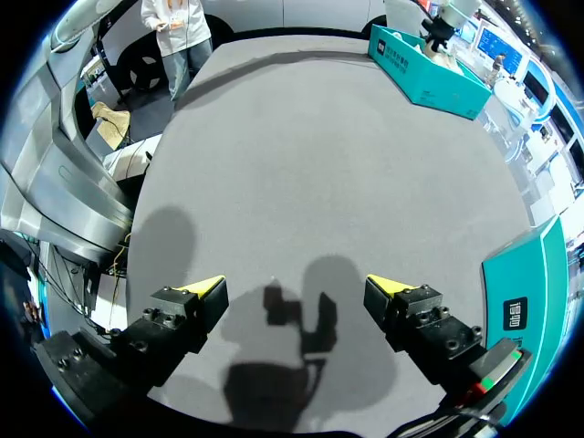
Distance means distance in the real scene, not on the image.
distance between the point at (265,262) and the point at (427,269) = 22.6 cm
est. distance the point at (344,353) to the point at (329,219) = 17.8 cm
the point at (265,262) distance to camera = 23.3 cm
